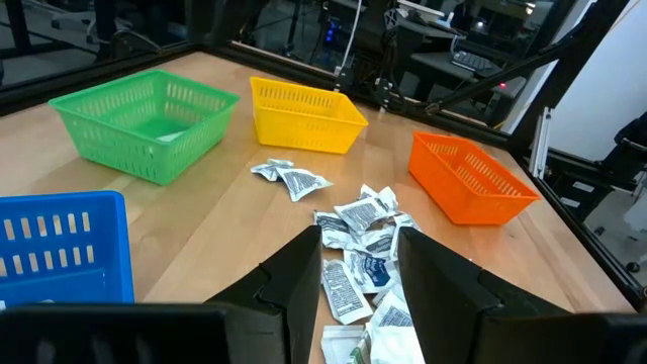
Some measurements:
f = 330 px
Question: How far must the jaws travel forward to reach the level of the blue bin seen at (64, 231), in centimeters? Number only.
Answer: 7.9

Question: How far must the jaws travel forward to reach the level of the white packet seen at (347, 301), in centimeters? Number only.
Answer: 10.5

Question: How far must the jaws travel forward to reach the level of the green bin seen at (149, 119), in centimeters? Number only.
Answer: 30.2

